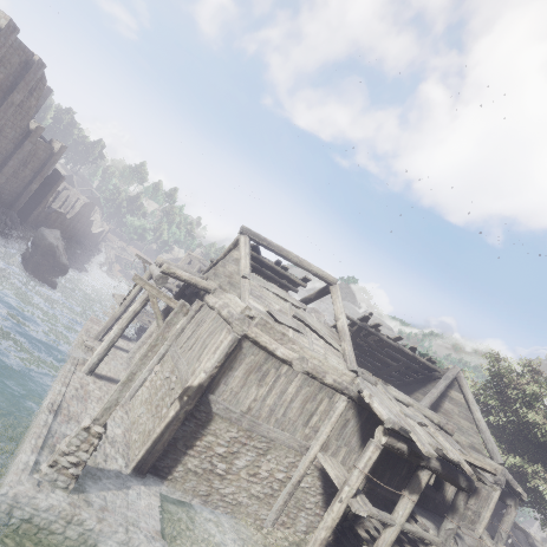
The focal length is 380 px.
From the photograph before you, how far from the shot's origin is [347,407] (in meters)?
13.4

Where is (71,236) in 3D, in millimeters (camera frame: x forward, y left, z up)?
(59279, 32464, 5671)

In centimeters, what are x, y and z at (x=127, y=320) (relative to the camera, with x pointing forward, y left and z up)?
(1489, 593, -195)

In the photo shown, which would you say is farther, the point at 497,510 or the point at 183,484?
the point at 497,510

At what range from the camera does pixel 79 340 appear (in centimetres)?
1819

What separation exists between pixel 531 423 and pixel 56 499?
23392 millimetres

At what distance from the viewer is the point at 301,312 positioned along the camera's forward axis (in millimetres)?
14094

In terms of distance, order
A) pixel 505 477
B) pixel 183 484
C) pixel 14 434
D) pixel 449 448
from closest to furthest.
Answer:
pixel 14 434, pixel 183 484, pixel 449 448, pixel 505 477

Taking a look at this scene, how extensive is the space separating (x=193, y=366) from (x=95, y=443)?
4014 mm

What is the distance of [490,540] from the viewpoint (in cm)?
1715

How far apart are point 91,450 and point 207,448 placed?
4.01m

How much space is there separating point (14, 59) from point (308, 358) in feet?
107

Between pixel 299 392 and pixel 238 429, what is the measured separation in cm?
237

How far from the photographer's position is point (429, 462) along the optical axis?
11939mm

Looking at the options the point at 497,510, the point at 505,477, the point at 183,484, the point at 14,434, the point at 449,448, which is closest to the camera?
the point at 14,434

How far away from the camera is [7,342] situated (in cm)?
1558

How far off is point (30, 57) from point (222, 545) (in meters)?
36.2

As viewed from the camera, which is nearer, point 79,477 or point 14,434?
point 79,477

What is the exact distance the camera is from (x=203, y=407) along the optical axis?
37.6 ft

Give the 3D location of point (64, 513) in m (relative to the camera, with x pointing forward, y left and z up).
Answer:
(7.76, 4.55, -5.23)

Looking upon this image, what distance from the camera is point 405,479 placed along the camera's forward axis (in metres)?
14.7

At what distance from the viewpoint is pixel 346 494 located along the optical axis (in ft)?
36.1

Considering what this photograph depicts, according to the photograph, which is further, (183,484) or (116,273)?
(116,273)
